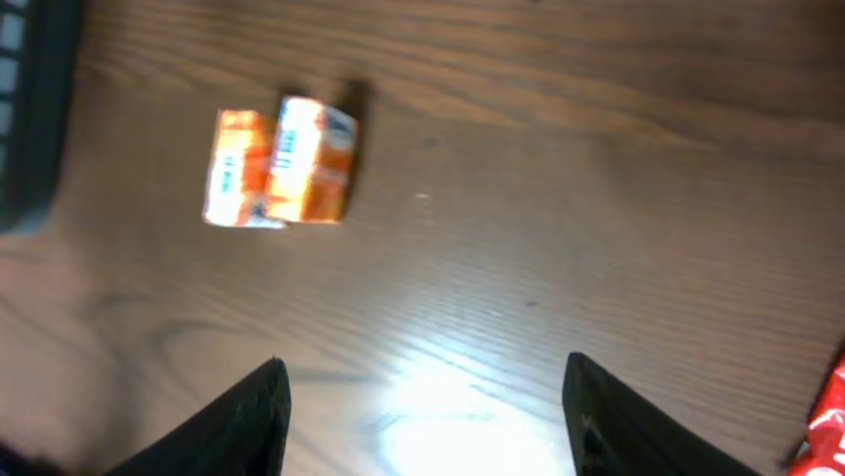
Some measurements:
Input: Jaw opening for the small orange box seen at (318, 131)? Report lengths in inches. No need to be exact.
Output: 2 in.
